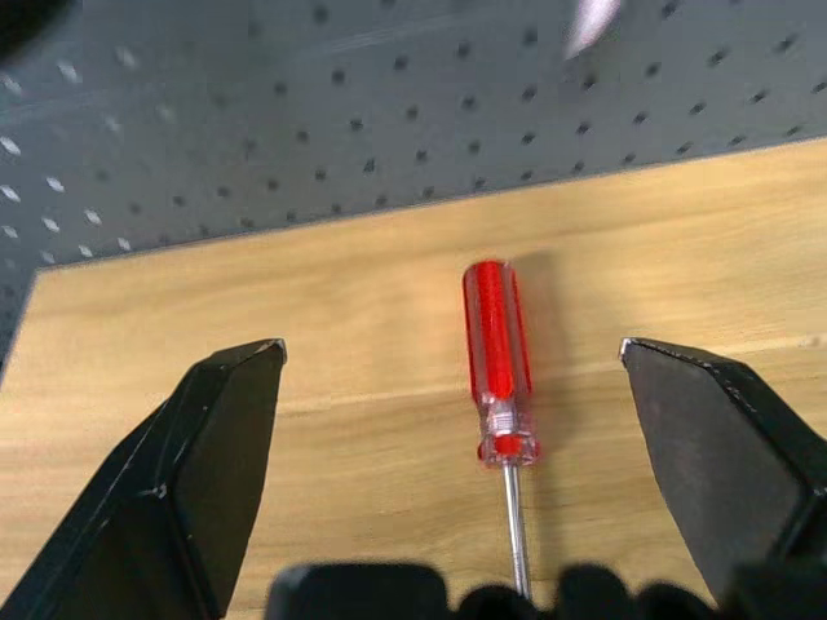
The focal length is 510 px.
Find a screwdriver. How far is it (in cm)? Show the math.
Position in the image: (498, 358)
Endpoints: (481, 432), (532, 426)
Size in the image = sqrt((532 - 481)^2 + (432 - 426)^2) = 51 px
Actual size: about 1.9 cm
Distance = focal length * actual size / size in the image = 510 * 1.9 / 51 = 19.0 cm
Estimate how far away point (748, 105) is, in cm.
21.5
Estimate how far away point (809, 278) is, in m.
0.201
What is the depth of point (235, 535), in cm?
7.7
